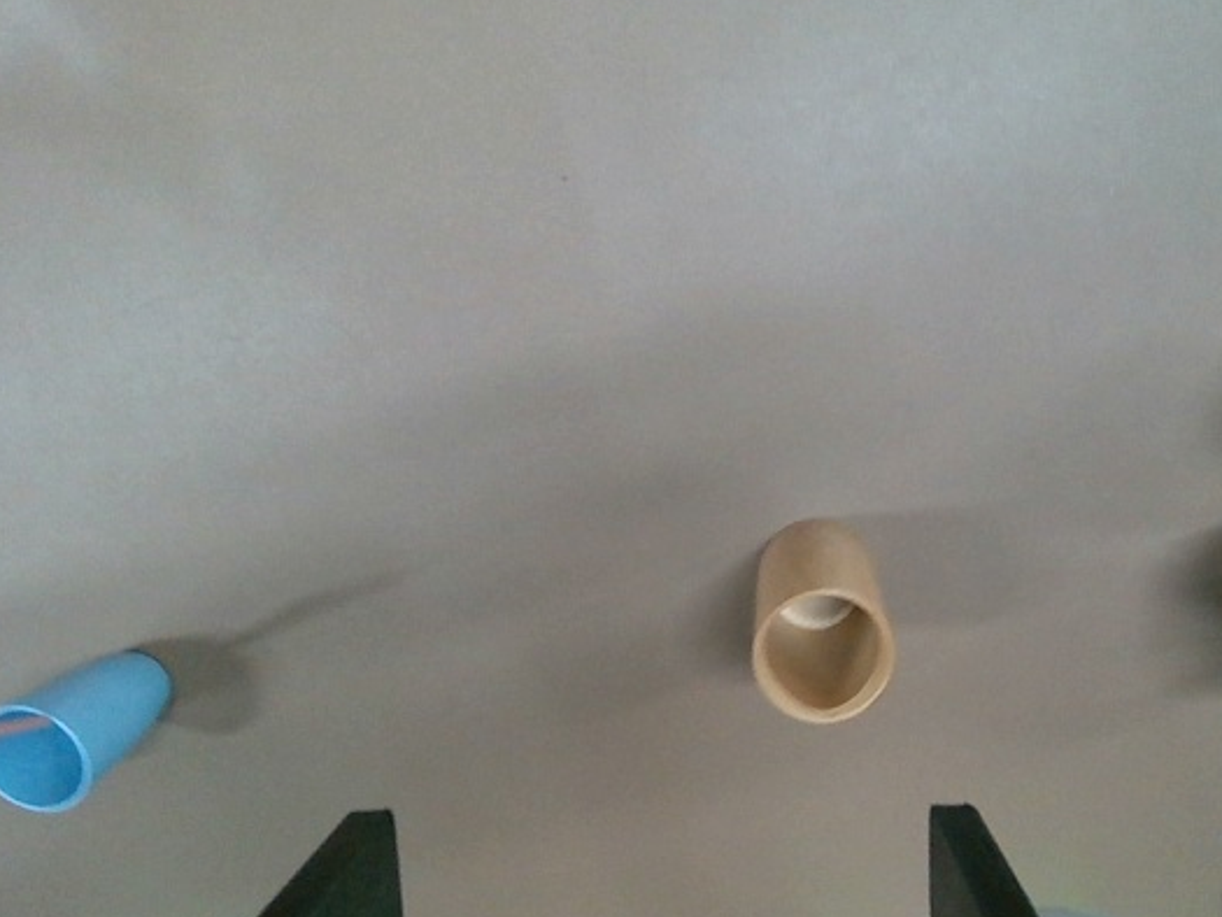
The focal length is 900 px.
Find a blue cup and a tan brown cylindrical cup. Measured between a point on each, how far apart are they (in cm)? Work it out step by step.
Blue cup: pixel (105, 704), depth ~ 60.7 cm
Tan brown cylindrical cup: pixel (825, 641), depth ~ 60.3 cm
Difference across the image ~ 49.0 cm
Depth difference = 60.7 - 60.3 = 0.4 cm
Straight-line distance = sqrt(difference across the image**2 + depth difference**2) = sqrt(49.0**2 + 0.4**2) = 49.0 cm
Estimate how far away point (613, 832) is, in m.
0.700
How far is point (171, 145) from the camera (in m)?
0.568
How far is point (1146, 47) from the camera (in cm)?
52.0
